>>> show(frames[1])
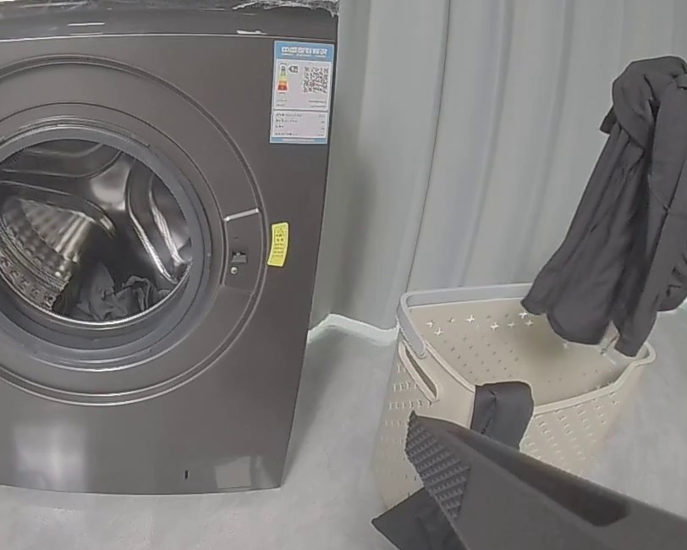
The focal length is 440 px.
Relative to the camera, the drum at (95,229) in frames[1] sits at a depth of 70.7 cm.
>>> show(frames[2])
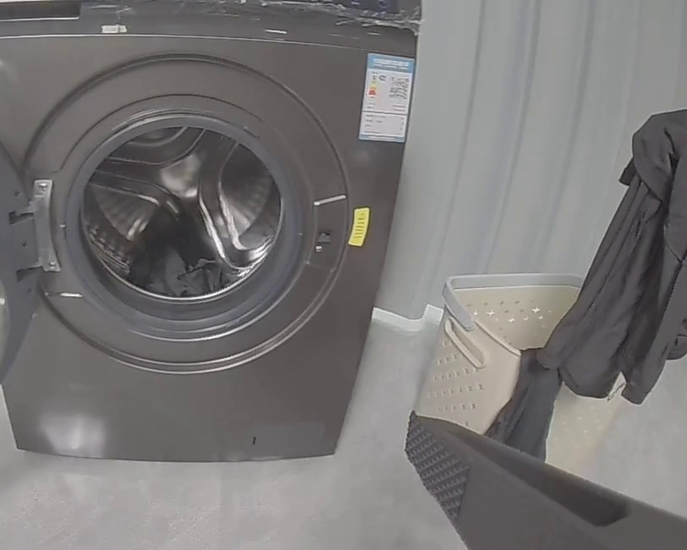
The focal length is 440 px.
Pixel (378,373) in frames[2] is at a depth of 114.5 cm.
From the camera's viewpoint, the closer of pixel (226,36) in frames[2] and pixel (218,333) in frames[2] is pixel (226,36) in frames[2].
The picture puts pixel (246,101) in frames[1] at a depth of 43.2 cm.
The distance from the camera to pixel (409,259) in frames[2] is 131.4 cm.
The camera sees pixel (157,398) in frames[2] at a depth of 65.8 cm.
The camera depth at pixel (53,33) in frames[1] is 32.4 cm.
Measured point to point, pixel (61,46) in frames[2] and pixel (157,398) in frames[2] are 54.6 cm apart.
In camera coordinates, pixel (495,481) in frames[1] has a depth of 8.6 cm.
